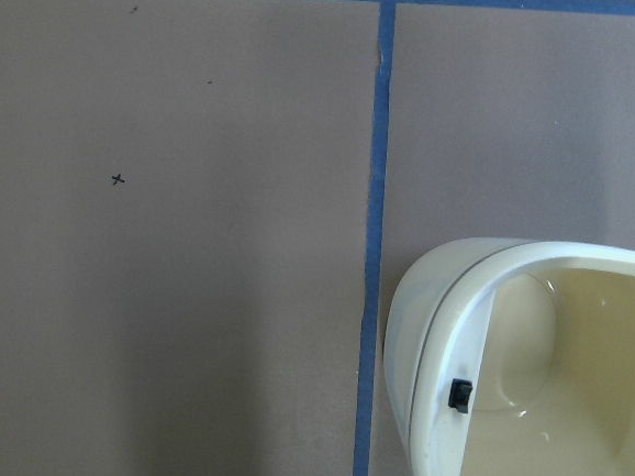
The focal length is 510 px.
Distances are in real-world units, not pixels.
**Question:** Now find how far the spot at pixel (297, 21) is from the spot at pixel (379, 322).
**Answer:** roughly 19.9 cm

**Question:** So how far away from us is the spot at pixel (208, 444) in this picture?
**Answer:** roughly 33.5 cm

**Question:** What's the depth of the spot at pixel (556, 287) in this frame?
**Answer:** roughly 31.9 cm

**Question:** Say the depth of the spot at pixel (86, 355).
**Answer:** roughly 33.1 cm

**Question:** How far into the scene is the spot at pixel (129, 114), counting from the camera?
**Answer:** roughly 32.3 cm

